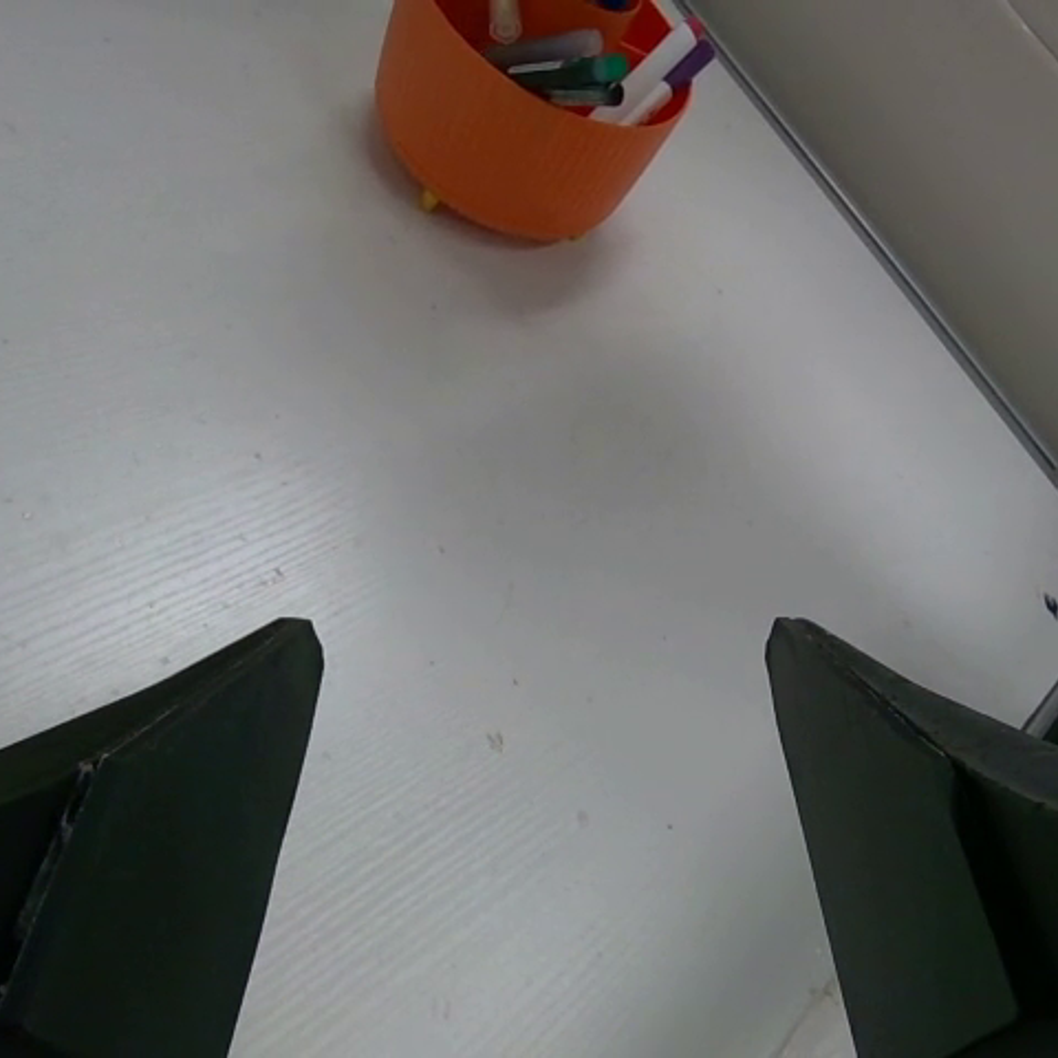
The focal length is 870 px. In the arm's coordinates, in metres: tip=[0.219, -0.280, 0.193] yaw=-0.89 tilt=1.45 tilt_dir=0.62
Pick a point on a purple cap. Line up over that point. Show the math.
Purple cap: at (704, 54)
Spot straight below the gripper: (325, 845)
Gap right in the picture ~ 0.109 m
Gap up in the picture ~ 0.368 m
Picture right, in the arm's axes = (cos(yaw), sin(yaw)) = (cos(-0.89), sin(-0.89)) = (0.629, -0.777)
Picture up, in the arm's axes = (-sin(yaw), cos(yaw)) = (0.777, 0.629)
Move = gap right * picture right + gap up * picture up = 0.109 * (0.629, -0.777) + 0.368 * (0.777, 0.629) = (0.354, 0.147) m
Goal = tip + move = (0.219, -0.280) + (0.354, 0.147) = (0.573, -0.133) m
Length of the move = sqrt(0.354**2 + 0.147**2) = 0.383 m
Already lined up (within 0.02 m)? 0.383 >= 0.02, so no
